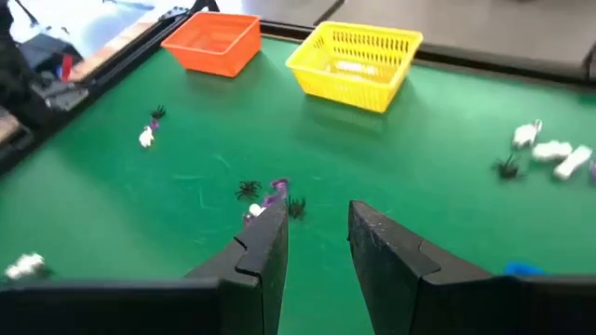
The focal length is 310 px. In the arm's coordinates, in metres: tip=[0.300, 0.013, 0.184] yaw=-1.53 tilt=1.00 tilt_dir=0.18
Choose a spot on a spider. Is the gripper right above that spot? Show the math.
Spider: at (249, 186)
Spot straight below the gripper: (357, 314)
Gap right in the picture ≈ -0.116 m
Gap up in the picture ≈ 0.150 m
Picture right, in the arm's axes = (cos(yaw), sin(yaw)) = (cos(-1.53), sin(-1.53)) = (0.041, -0.999)
Picture up, in the arm's axes = (-sin(yaw), cos(yaw)) = (0.999, 0.041)
Move = gap right × picture right + gap up × picture up = -0.116 × (0.041, -0.999) + 0.150 × (0.999, 0.041) = (0.145, 0.122) m
Goal = tip + move = (0.300, 0.013) + (0.145, 0.122) = (0.445, 0.135) m
Length of the move = √(0.145² + 0.122²) = 0.189 m
Lined up (within 0.02 m)? 0.189 ≥ 0.02, so no
